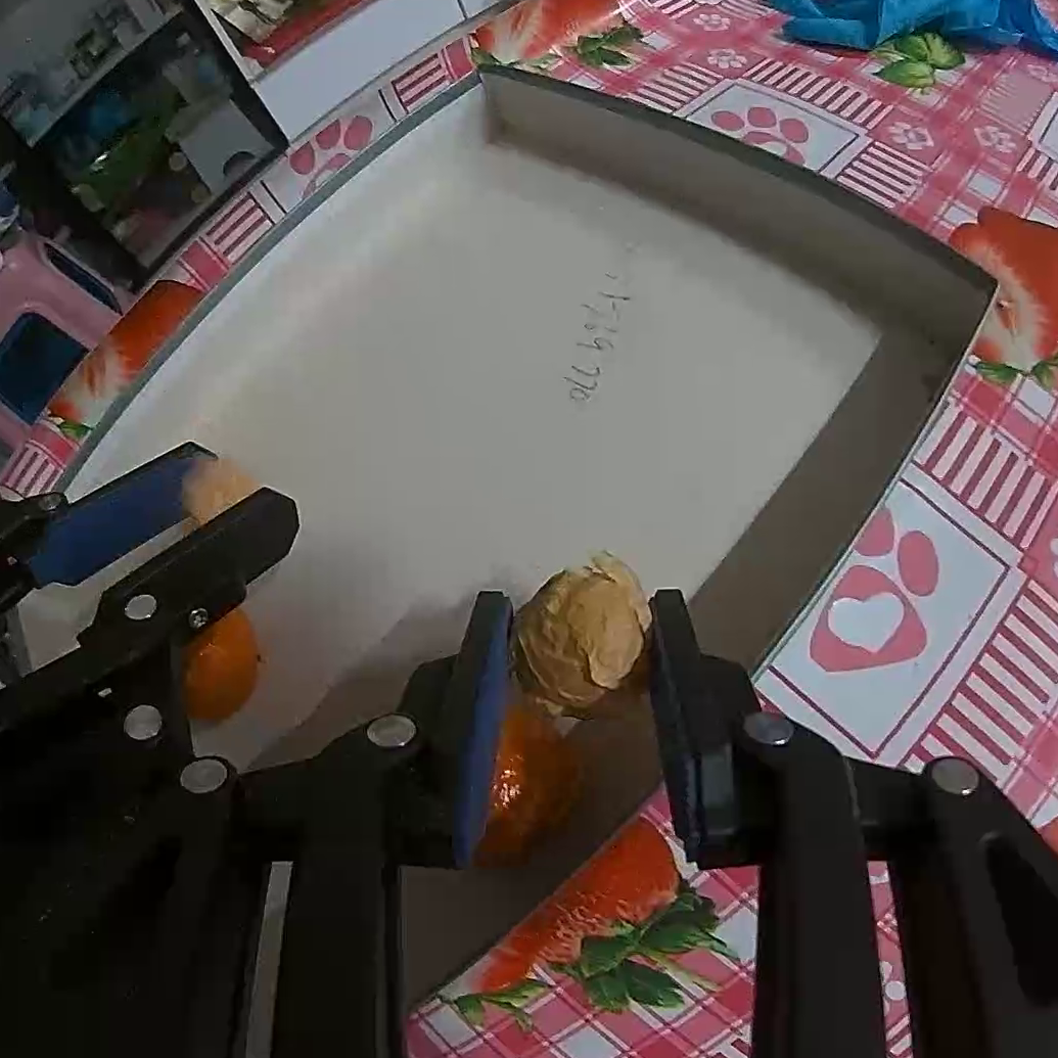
**If you flipped this picture across its horizontal axis, on which side of the pale peeled fruit seen at (582,630) would the orange seen at (219,681) be: left or right?**
left

**Once the image is turned upside down by a half-turn rotation, is the orange seen at (219,681) on the right or left of the pale peeled fruit seen at (582,630)?**
right

